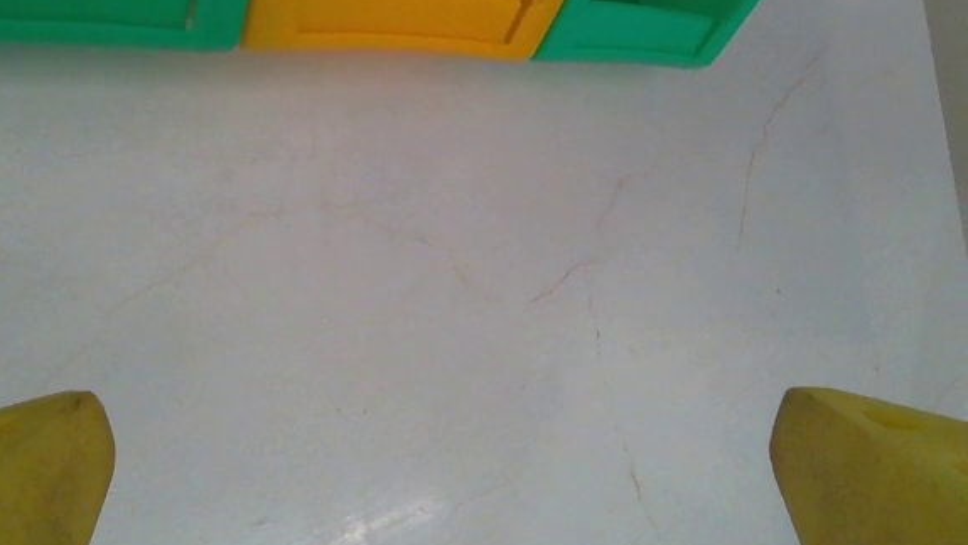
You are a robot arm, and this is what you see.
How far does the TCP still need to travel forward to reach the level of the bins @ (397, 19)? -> Still 161 millimetres.
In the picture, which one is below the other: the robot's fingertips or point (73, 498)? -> In the picture, point (73, 498) is below the robot's fingertips.
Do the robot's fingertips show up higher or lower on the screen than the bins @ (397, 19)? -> The robot's fingertips are lower in the 2D image.
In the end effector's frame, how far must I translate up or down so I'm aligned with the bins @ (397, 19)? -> Move 22 millimetres up.
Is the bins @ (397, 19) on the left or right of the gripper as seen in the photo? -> The bins @ (397, 19)? left.
